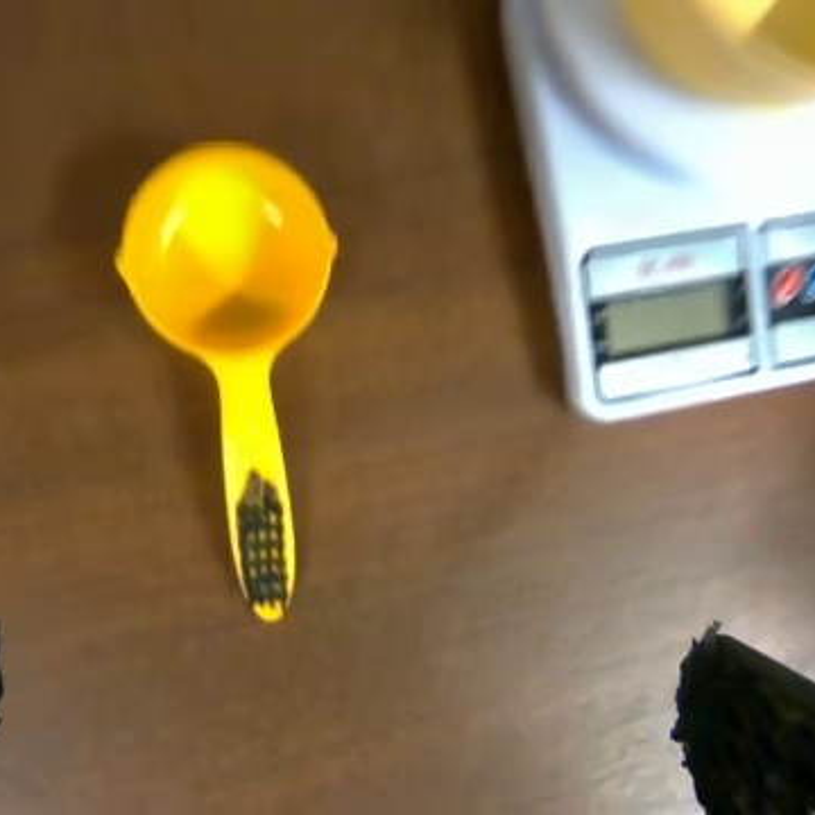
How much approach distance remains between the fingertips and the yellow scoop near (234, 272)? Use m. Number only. 0.180
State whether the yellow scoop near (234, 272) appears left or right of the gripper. left
